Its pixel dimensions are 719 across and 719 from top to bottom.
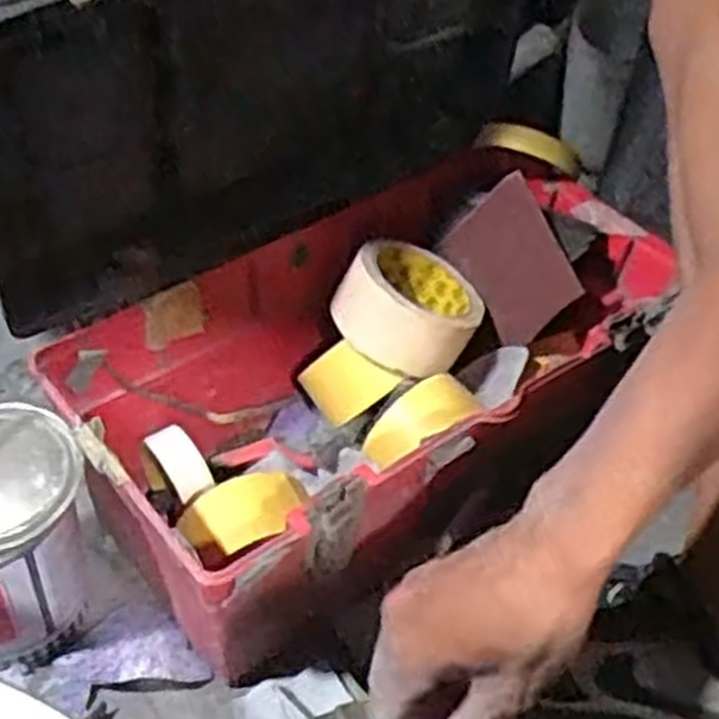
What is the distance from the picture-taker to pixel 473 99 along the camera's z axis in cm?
72.4

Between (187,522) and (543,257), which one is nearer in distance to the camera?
(187,522)

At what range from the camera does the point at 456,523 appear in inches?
26.60

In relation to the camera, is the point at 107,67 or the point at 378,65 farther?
the point at 378,65

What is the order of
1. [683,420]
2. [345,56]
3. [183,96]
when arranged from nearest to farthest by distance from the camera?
[683,420] → [183,96] → [345,56]

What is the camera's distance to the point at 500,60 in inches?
28.29

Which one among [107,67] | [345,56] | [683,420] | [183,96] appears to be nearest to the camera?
[683,420]

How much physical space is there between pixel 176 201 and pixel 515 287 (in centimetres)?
24.8

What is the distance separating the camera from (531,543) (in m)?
0.426

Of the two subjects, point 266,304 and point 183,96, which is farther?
point 266,304

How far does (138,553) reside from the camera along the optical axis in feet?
2.061

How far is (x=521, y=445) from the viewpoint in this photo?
2.194ft

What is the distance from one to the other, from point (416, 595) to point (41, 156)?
11.82 inches

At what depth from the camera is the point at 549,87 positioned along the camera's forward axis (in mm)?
903

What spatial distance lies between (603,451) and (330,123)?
0.337 metres

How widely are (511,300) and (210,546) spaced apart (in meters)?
0.278

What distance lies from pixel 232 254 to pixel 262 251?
2.2cm

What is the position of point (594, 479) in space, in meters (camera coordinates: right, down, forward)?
(0.100, 0.051, 0.410)

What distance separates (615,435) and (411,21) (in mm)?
356

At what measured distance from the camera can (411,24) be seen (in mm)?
644

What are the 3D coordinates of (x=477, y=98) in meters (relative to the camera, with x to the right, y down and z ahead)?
(0.089, -0.198, 0.725)

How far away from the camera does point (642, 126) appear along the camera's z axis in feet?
2.250

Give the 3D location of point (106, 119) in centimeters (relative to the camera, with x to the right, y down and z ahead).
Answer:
(-13.9, -13.2, 51.9)
